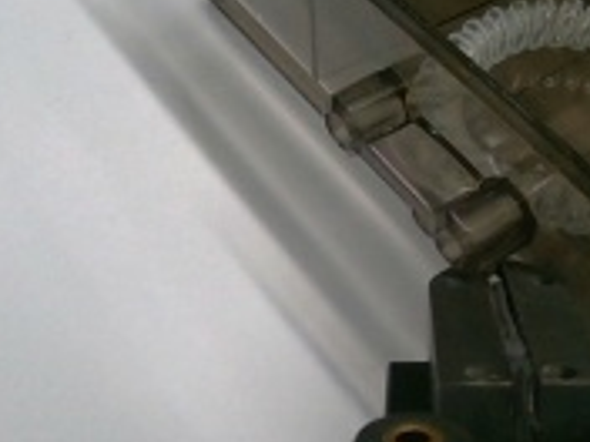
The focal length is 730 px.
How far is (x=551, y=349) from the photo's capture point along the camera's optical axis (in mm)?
75

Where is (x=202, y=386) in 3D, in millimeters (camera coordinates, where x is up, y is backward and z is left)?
(-32, -145, 17)

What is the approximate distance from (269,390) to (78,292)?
0.153 feet

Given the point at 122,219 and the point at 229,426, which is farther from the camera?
the point at 122,219

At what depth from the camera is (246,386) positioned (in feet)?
0.471

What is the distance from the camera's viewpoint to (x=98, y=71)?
0.650ft

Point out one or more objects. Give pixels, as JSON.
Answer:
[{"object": "latch", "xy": [487, 222]}]

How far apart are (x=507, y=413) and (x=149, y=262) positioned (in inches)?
4.13

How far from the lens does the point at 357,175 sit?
0.171 meters

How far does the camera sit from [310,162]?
0.573 ft

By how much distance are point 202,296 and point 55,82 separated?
0.076 metres

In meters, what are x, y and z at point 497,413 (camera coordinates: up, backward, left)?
(-0.020, -0.072, -0.021)

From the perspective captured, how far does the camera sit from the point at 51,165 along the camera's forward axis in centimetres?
18.1

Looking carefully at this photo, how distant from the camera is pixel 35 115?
0.628 ft

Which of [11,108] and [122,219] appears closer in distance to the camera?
[122,219]

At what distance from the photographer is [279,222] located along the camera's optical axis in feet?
0.542

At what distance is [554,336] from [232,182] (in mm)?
107

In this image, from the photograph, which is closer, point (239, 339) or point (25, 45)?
point (239, 339)
